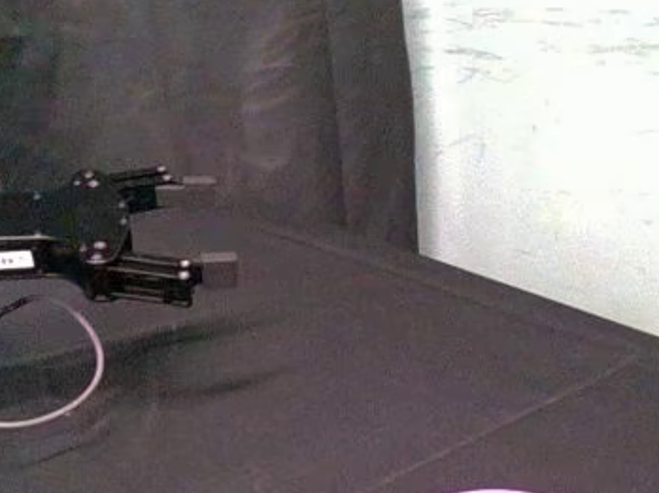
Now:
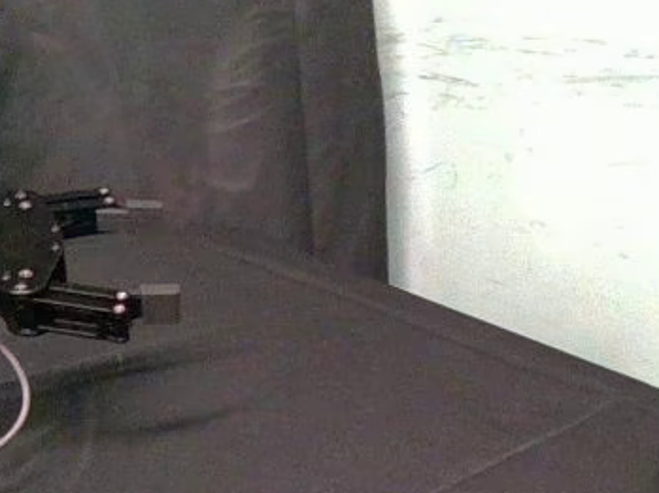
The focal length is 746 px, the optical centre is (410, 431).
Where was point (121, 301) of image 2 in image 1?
[185, 268]
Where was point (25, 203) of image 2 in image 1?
[93, 181]
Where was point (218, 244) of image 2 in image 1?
[256, 220]
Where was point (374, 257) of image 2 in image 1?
[405, 230]
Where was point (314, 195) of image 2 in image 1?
[346, 171]
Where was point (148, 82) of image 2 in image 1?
[186, 65]
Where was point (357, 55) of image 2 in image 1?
[385, 32]
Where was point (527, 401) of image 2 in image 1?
[556, 359]
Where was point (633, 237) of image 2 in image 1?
[658, 203]
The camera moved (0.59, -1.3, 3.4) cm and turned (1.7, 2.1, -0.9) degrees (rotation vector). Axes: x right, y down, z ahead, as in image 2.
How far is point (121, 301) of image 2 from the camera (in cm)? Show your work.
Same point in image 1: (185, 268)
Lens distortion: small
With the camera's turn undone = (185, 268) rotated by (-1.7, -2.1, 0.9) degrees = (159, 286)
Shift in x = 159 - 121 = 38 px
Pixels from centre = 159 - 410 = -251 px
Depth = (focal length * move right - pixels from centre * move ahead) / shift = (746 * 0.59 - (-251) * 3.4) / 38 = (440.14 - (-853.4)) / 38 = 1293.54 / 38 = 34.0 cm
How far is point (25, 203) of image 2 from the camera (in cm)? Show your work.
Same point in image 1: (93, 181)
Lens distortion: small
With the camera's turn undone = (93, 181) rotated by (-1.7, -2.1, 0.9) degrees = (67, 196)
Shift in x = 67 - 25 = 42 px
Pixels from centre = 67 - 410 = -343 px
Depth = (focal length * move right - pixels from centre * move ahead) / shift = (746 * 0.59 - (-343) * 3.4) / 42 = (440.14 - (-1166.2)) / 42 = 1606.34 / 42 = 38.2 cm
